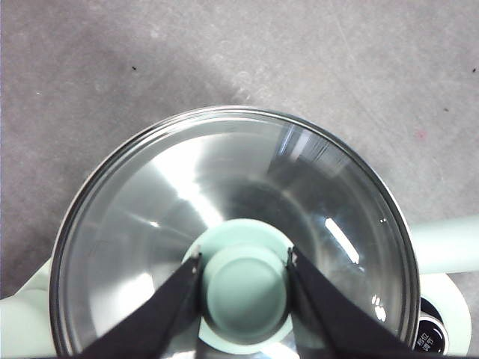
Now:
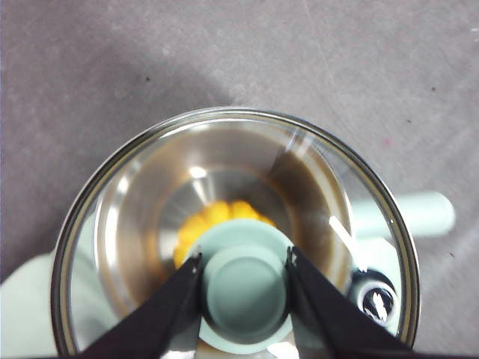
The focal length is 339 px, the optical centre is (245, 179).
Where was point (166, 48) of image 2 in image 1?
[155, 30]
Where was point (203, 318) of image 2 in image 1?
moved
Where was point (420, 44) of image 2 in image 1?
[457, 17]
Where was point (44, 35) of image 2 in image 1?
[10, 20]
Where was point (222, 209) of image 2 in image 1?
hidden
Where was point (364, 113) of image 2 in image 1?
[393, 101]
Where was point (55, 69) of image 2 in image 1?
[23, 60]
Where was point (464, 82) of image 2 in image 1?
out of view
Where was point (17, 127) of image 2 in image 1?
out of view
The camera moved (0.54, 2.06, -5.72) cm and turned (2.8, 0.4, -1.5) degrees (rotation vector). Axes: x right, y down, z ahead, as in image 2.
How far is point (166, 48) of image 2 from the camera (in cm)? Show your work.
Match in image 1: (155, 30)
Lens distortion: small
With the camera's turn undone = (155, 30) rotated by (-2.8, -0.4, 1.5) degrees = (158, 47)
Parallax in x = 158 - 166 = -8 px, too small to triangulate
Depth by eye ≈ 38.5 cm
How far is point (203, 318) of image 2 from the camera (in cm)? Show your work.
Match in image 1: it moved, so can't triangulate
Depth by eye ≈ 10.9 cm
